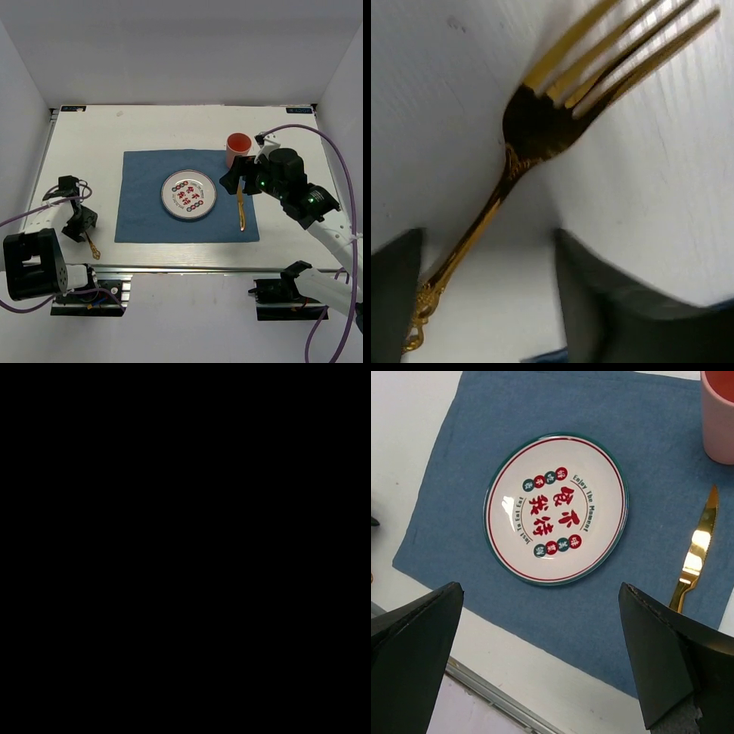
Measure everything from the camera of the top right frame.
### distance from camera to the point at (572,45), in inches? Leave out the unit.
4.2

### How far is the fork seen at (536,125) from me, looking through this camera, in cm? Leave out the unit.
11.8

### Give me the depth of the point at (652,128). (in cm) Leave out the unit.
12.5

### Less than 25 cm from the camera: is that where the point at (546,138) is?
yep

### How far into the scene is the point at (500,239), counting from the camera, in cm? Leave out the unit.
14.6

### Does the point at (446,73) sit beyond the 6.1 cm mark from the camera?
yep

